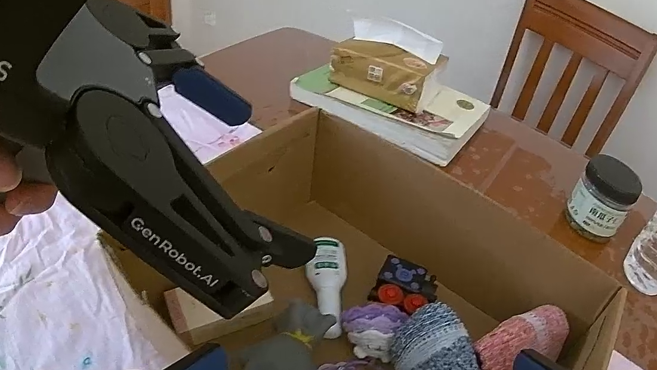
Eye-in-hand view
At what distance from the camera does the grey plush at (279, 367) appear (cm)? -> 27.0 cm
Give the depth of the cardboard box at (315, 173) relative to the camera. Report lengths in cm. -> 40.8 cm
how long is the tissue box at (388, 73)
Report lengths in cm. -> 14.6 cm
